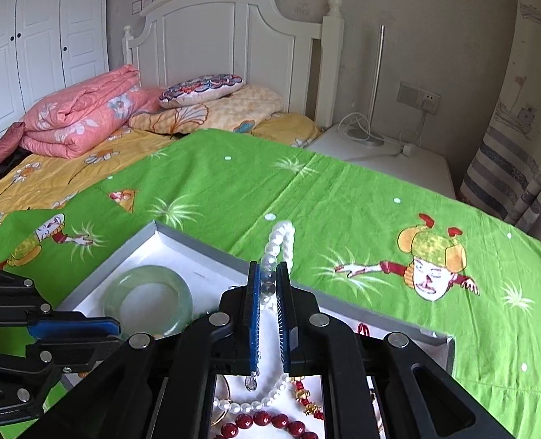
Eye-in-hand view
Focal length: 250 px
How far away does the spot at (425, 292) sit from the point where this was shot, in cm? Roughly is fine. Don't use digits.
twenty-one centimetres

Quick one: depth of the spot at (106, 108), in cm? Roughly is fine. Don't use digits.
eighty-four centimetres

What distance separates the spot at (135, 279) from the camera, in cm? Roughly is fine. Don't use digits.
twenty centimetres

